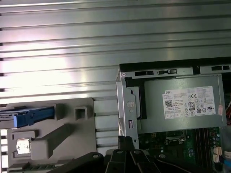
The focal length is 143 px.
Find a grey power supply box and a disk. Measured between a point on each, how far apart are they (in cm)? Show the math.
Grey power supply box: at (180, 104), depth ~ 21.0 cm
Disk: at (25, 116), depth ~ 21.4 cm
Gap across the image ~ 23.3 cm
Depth gap = 21.4 - 21.0 = 0.4 cm
Distance = sqrt(gap across the image**2 + depth gap**2) = sqrt(23.3**2 + 0.4**2) = 23.3 cm
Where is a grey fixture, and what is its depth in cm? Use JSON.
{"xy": [54, 141], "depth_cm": 24.9}
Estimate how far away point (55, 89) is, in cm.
36.3
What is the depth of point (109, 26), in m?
0.37
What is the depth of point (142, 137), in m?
0.34
